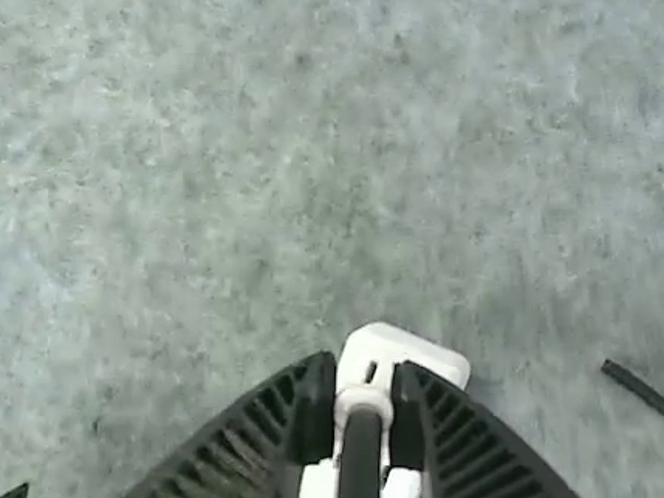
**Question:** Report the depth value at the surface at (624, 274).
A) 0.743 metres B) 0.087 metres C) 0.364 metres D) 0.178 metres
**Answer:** D) 0.178 metres

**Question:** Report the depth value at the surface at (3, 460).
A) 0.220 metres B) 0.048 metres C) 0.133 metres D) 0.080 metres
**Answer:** A) 0.220 metres

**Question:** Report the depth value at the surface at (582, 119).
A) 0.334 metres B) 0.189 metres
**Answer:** B) 0.189 metres

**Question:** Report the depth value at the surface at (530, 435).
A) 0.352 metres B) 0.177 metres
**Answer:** B) 0.177 metres

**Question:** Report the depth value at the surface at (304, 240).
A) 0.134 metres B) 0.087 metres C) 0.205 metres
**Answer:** C) 0.205 metres

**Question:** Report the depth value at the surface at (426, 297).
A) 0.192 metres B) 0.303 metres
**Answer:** A) 0.192 metres

